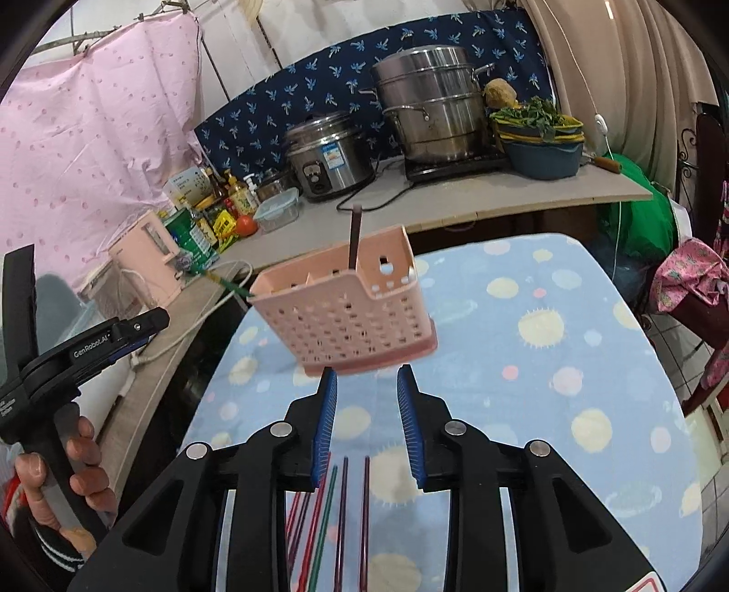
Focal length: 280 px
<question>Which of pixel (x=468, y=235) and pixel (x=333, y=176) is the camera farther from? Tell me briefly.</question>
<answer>I'd go with pixel (x=333, y=176).</answer>
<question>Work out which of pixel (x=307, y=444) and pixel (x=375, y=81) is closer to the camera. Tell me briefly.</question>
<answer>Pixel (x=307, y=444), it seems.</answer>
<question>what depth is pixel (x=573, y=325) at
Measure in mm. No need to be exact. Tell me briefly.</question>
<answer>I'd say 277 millimeters.</answer>
